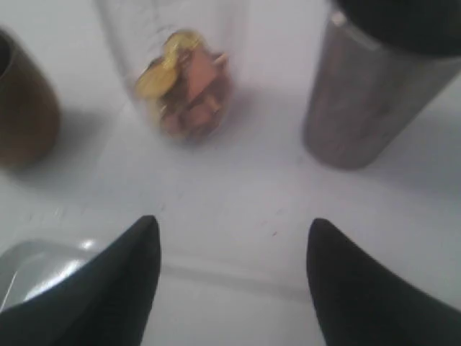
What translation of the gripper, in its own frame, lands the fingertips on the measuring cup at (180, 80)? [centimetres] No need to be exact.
3 to the left, 4 up, 13 forward

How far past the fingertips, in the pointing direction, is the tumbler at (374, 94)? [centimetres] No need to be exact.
9

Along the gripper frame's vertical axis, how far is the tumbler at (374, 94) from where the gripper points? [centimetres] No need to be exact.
4 up

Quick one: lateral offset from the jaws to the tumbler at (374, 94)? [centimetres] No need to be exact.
8 to the right

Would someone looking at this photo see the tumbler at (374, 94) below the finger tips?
no

